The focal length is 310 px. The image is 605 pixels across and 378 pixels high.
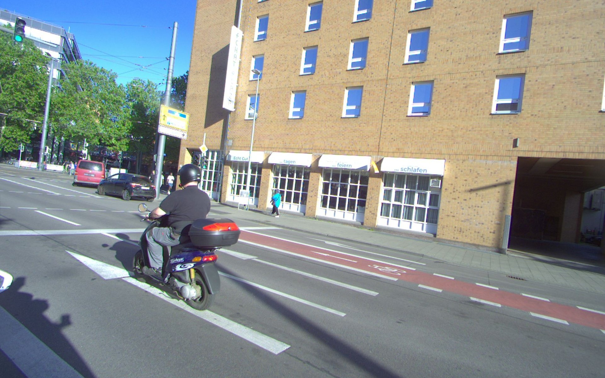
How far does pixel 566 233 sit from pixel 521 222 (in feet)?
14.5

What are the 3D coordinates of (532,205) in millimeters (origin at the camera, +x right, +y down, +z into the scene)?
(19876, 673, 27017)

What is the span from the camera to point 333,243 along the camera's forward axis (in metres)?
11.9

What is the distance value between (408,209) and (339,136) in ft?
18.9

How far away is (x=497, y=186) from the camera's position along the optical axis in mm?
14380

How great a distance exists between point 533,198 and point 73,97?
223 ft

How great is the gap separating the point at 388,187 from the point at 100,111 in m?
58.0

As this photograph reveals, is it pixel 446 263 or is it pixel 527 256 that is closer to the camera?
pixel 446 263

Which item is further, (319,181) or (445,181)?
(319,181)

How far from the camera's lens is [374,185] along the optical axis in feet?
57.0

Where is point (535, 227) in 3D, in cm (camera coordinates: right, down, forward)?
(1824, 231, 2452)

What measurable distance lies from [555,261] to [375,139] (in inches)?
386

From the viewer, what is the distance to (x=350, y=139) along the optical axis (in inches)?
720

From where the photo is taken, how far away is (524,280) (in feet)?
31.8

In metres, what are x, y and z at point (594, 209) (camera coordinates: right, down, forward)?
(27.16, 1.08, 29.03)

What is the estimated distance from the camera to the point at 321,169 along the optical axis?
19228mm

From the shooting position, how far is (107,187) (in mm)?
18518

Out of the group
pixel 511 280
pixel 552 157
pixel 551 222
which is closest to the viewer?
pixel 511 280

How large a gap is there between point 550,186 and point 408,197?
15.8 meters

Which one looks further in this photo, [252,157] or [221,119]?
[221,119]

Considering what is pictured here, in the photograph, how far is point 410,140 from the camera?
16.5 meters

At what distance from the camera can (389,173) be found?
17142 mm

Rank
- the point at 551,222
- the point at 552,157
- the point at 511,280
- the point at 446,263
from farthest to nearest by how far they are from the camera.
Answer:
the point at 551,222, the point at 552,157, the point at 446,263, the point at 511,280
